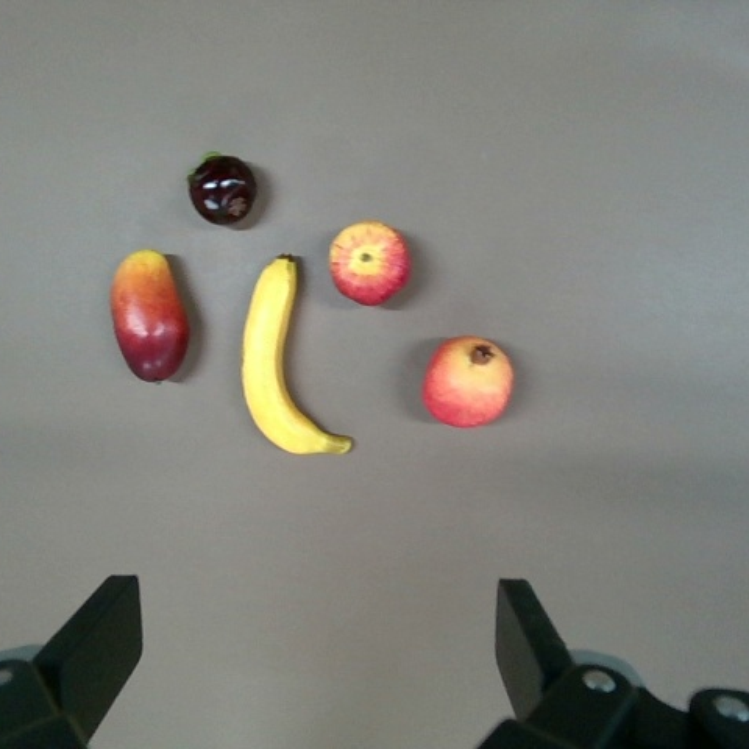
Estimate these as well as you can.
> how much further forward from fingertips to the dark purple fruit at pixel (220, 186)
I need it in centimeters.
38.1 centimeters.
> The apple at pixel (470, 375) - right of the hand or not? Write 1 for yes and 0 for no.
1
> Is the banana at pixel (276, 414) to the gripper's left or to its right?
Left.
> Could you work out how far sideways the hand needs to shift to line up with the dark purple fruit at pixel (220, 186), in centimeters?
10.9 centimeters to the left.
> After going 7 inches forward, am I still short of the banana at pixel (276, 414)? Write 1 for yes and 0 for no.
1
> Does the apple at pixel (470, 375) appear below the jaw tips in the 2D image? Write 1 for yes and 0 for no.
0.
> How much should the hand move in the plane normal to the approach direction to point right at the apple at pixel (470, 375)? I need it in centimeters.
10.3 centimeters to the right; 3.8 centimeters up.
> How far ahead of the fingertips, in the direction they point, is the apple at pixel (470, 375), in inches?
13.1 inches.
